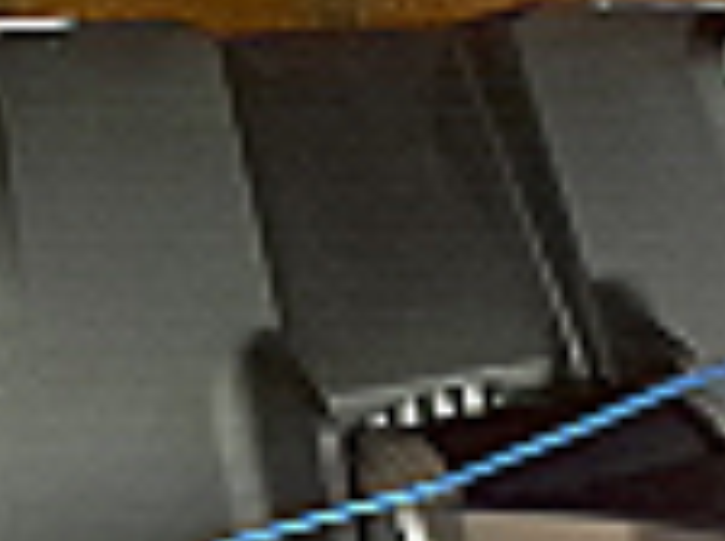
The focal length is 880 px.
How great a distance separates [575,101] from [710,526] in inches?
13.10

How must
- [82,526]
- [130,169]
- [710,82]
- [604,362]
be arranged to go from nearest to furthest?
[82,526] < [130,169] < [604,362] < [710,82]

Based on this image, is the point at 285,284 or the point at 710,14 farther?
the point at 710,14

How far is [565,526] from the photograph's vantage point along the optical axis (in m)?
0.331

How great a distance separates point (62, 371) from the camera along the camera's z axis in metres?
0.407

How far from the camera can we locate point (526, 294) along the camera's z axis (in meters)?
0.544

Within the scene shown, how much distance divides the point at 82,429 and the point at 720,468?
0.895ft

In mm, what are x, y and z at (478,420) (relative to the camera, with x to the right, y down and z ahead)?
(53, 71, 426)

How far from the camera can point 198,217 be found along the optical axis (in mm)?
449

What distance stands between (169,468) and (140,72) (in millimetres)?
210

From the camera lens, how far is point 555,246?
0.547 meters

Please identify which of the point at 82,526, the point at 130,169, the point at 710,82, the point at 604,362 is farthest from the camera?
the point at 710,82

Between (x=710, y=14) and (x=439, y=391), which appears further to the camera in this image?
(x=710, y=14)

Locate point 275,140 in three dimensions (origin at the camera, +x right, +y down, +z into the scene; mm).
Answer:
(-52, -78, 518)

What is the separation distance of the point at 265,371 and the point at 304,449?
4.5 centimetres

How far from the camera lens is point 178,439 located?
0.415 meters

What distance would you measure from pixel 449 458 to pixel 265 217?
181 mm

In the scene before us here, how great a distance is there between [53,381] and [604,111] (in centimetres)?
37.2

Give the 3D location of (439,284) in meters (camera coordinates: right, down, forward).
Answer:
(0.044, 0.008, 0.523)

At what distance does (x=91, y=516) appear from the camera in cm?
39.3

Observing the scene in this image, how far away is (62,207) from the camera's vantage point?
16.83 inches

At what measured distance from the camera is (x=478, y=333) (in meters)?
0.523

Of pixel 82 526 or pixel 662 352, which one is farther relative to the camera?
pixel 662 352
